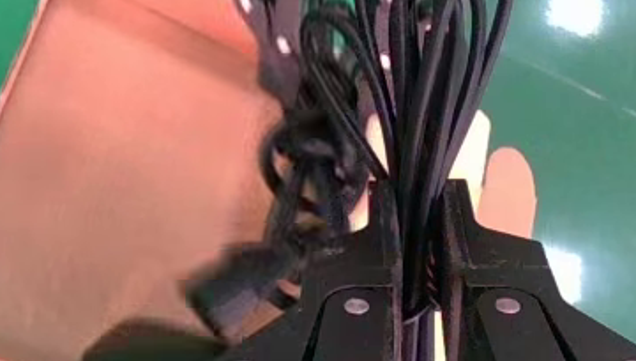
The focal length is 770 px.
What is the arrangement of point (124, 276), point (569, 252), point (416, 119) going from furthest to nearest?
point (569, 252) → point (124, 276) → point (416, 119)

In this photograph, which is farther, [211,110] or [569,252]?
[569,252]

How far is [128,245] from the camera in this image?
0.448 meters

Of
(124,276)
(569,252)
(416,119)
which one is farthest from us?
(569,252)

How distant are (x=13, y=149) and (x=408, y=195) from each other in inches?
13.10

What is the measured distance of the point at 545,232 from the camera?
0.625m

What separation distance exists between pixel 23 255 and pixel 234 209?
0.125 metres

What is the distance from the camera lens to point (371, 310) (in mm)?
113

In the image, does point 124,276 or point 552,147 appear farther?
point 552,147

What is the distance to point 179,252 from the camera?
0.462m

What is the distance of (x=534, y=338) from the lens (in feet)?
0.337

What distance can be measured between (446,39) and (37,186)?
0.334 m

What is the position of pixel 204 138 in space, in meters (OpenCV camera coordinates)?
(-0.070, -0.025, 0.486)

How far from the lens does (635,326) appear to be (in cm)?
66.2

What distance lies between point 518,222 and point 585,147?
0.386ft

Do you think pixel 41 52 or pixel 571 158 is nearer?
pixel 41 52

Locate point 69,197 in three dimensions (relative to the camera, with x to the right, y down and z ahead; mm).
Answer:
(-136, 10, 437)

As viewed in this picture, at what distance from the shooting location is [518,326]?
0.106 meters

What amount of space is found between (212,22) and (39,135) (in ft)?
0.409

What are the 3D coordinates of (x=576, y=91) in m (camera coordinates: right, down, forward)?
(0.235, -0.081, 0.685)

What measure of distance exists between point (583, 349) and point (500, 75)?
558 millimetres

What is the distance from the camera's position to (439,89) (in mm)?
149

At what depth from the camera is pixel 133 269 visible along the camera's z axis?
0.446 m
